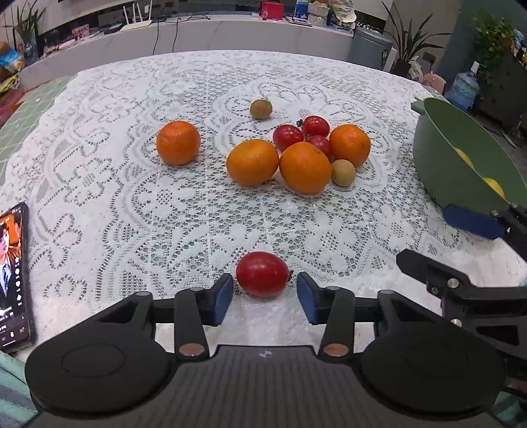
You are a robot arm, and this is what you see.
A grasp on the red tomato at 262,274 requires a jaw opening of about 32 millimetres.
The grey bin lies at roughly 1120 millimetres from the camera.
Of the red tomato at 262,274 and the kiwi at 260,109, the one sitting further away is the kiwi.
